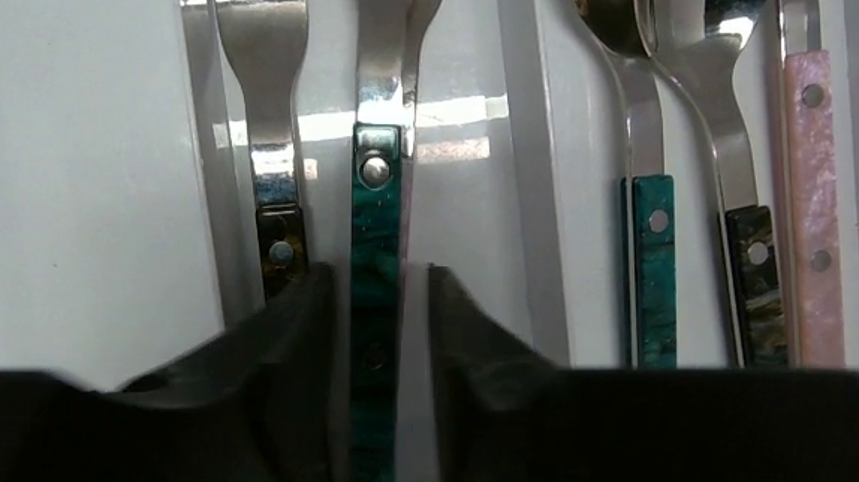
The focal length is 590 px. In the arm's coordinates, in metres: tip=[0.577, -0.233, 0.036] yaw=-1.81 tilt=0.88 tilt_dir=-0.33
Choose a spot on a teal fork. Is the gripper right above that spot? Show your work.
Teal fork: at (377, 222)
Spot straight below the gripper: (379, 275)
Gap right in the picture ≈ 0.000 m
Gap up in the picture ≈ 0.014 m
Picture right, in the arm's axes = (cos(yaw), sin(yaw)) = (cos(-1.81), sin(-1.81)) = (-0.237, -0.972)
Picture up, in the arm's axes = (-sin(yaw), cos(yaw)) = (0.972, -0.237)
Move = gap right × picture right + gap up × picture up = 0.000 × (-0.237, -0.972) + 0.014 × (0.972, -0.237) = (0.014, -0.003) m
Target = tip + move = (0.577, -0.233) + (0.014, -0.003) = (0.591, -0.236) m
Distance to move = √(0.014² + (-0.003)²) = 0.014 m
Lined up (within 0.02 m)? 0.014 < 0.02, so yes
